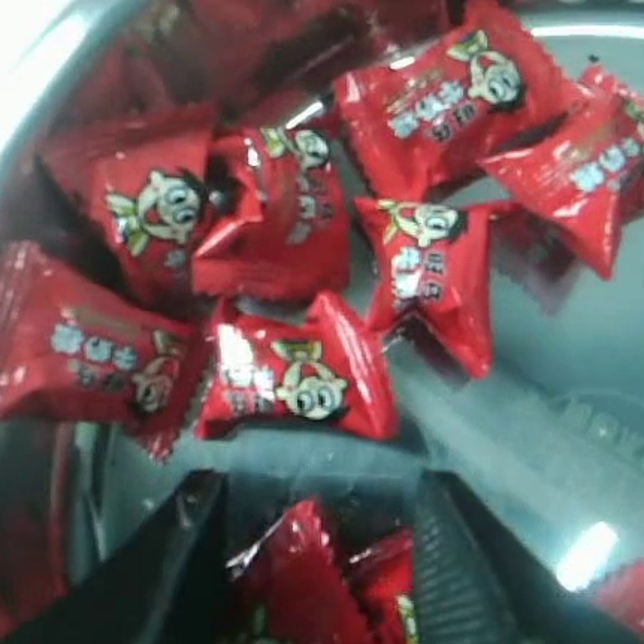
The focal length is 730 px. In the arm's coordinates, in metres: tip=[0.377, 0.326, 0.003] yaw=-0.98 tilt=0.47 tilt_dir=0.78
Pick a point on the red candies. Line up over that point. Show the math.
Red candies: pixel (301, 598)
Where the gripper would land: (325, 524)
Gap right in the picture: about -0.004 m
Gap up in the picture: about -0.011 m
Picture right, in the arm's axes = (cos(yaw), sin(yaw)) = (cos(-0.98), sin(-0.98)) = (0.557, -0.830)
Picture up, in the arm's axes = (-sin(yaw), cos(yaw)) = (0.830, 0.557)
Move = gap right * picture right + gap up * picture up = -0.004 * (0.557, -0.830) + (-0.011) * (0.830, 0.557) = (-0.011, -0.003) m
Goal = tip + move = (0.377, 0.326) + (-0.011, -0.003) = (0.366, 0.323) m
Distance to move = sqrt((-0.011)^2 + (-0.003)^2) = 0.011 m
Lined up to begin with (within 0.02 m)? 0.011 < 0.02, so yes
